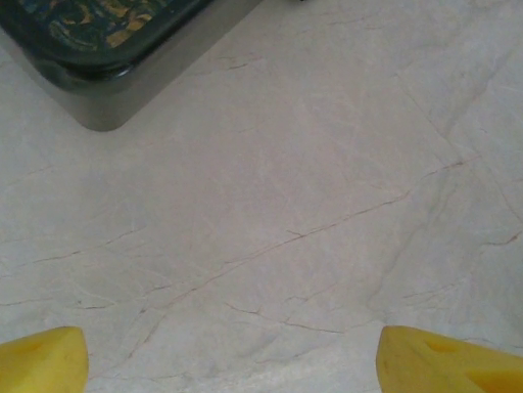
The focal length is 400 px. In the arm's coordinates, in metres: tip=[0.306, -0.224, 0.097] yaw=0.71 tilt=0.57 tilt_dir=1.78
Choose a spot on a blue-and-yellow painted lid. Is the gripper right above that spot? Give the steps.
Blue-and-yellow painted lid: pixel (92, 0)
Going straight down, the gripper lands at: (175, 286)
Offset right in the picture ≈ -0.032 m
Offset up in the picture ≈ 0.072 m
Picture right, in the arm's axes = (cos(yaw), sin(yaw)) = (cos(0.71), sin(0.71)) = (0.758, 0.652)
Picture up, in the arm's axes = (-sin(yaw), cos(yaw)) = (-0.652, 0.758)
Move = offset right × picture right + offset up × picture up = -0.032 × (0.758, 0.652) + 0.072 × (-0.652, 0.758) = (-0.071, 0.034) m
Target = tip + move = (0.306, -0.224) + (-0.071, 0.034) = (0.235, -0.190) m
Length of the move = √((-0.071)² + 0.034²) = 0.079 m
Lined up (within 0.02 m)? 0.079 ≥ 0.02, so no
